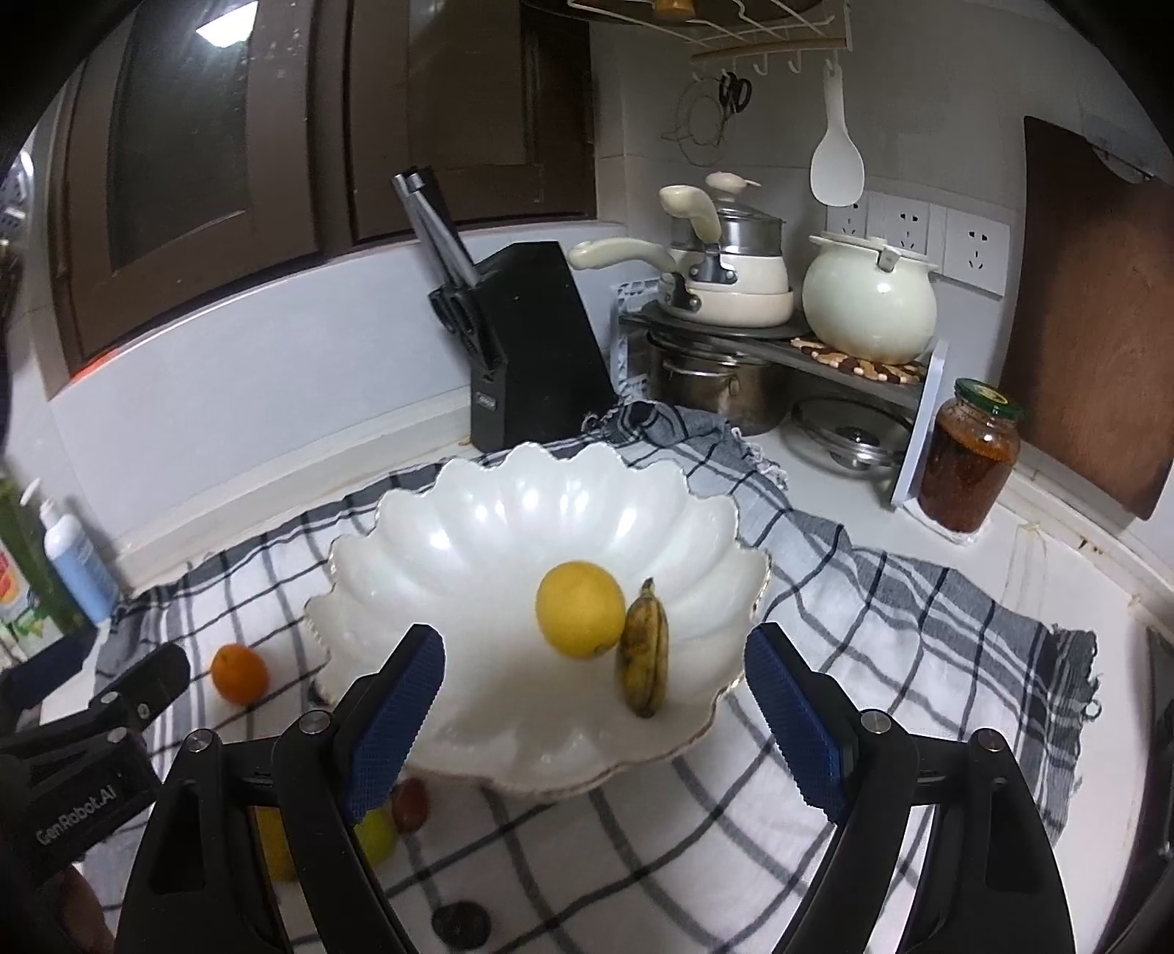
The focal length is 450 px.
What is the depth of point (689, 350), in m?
0.498
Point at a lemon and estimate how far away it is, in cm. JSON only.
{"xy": [580, 607], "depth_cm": 25.4}
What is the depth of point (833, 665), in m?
0.264
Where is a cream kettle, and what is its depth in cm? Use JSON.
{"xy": [723, 269], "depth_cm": 44.1}
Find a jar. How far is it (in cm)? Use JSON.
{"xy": [972, 459], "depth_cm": 32.0}
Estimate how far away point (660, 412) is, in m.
0.525
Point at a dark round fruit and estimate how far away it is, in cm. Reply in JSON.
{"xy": [409, 796], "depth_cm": 19.2}
